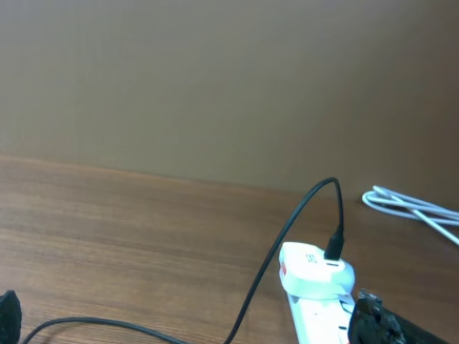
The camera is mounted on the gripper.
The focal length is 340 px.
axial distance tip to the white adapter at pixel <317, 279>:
194mm
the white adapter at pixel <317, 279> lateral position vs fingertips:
right by 127mm
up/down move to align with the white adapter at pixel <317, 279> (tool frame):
down by 147mm
